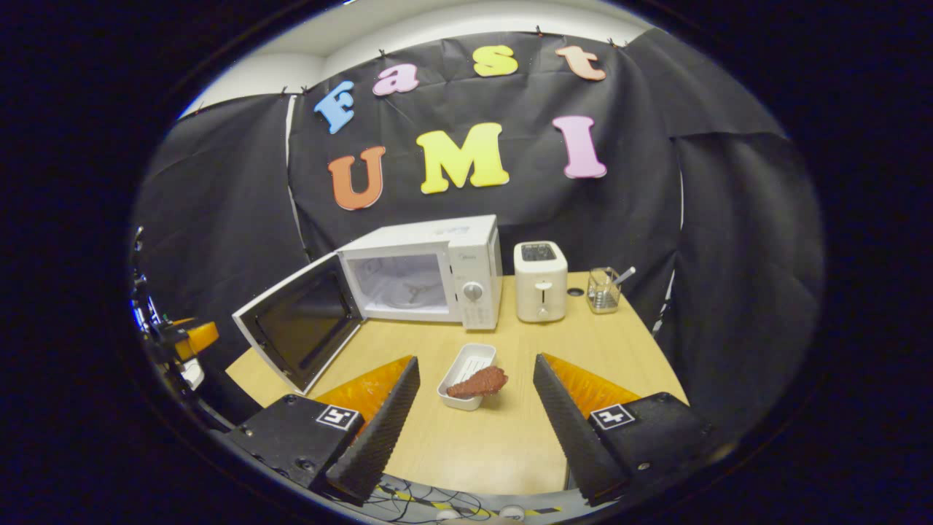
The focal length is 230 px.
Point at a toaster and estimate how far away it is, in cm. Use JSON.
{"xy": [539, 259], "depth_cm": 57.3}
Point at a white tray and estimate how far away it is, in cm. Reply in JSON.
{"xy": [477, 354], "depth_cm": 45.2}
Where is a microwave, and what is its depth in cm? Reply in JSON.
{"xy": [416, 272], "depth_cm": 69.7}
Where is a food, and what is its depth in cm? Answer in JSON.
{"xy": [484, 383], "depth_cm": 30.5}
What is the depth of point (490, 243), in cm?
52.8
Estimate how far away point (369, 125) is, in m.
0.82
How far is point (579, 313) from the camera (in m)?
0.56
